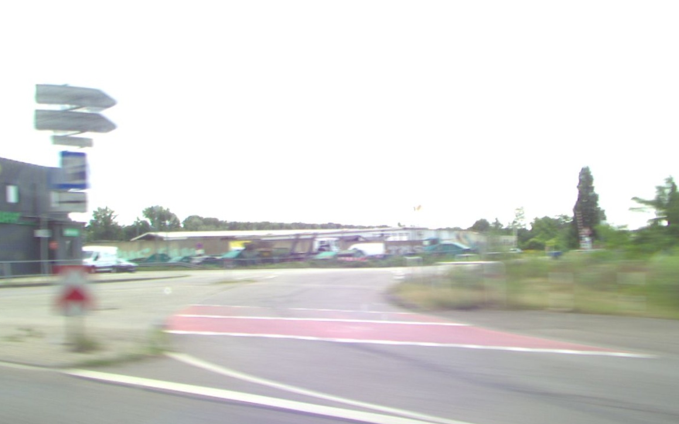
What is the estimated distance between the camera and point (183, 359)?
7784mm

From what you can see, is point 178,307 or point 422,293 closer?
point 422,293

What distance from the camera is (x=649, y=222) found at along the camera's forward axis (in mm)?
38998

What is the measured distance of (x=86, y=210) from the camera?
9033 millimetres

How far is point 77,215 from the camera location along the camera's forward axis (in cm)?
1101

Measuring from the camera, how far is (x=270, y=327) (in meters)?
11.2

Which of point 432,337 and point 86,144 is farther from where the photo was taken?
point 432,337

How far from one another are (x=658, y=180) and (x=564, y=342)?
109 ft

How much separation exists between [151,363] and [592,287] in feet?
40.0

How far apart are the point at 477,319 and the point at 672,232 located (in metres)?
31.6

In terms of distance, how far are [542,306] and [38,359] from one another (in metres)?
10.1

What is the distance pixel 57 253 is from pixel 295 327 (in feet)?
108

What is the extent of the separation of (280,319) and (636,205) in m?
33.7

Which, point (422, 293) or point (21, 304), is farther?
point (21, 304)

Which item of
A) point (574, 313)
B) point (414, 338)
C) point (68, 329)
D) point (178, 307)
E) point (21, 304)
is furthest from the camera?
point (21, 304)

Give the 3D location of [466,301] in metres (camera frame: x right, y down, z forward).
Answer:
(3.00, 2.04, 13.48)

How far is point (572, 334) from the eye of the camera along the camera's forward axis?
9907 mm

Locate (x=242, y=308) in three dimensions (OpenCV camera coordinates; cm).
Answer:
(-255, 248, 1516)

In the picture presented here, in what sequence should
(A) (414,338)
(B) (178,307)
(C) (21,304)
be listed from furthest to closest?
(C) (21,304) > (B) (178,307) > (A) (414,338)

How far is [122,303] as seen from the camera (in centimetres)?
1734

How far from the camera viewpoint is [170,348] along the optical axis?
862 centimetres

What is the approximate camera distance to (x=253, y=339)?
964cm

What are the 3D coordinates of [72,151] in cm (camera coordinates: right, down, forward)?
(-412, -89, 904)
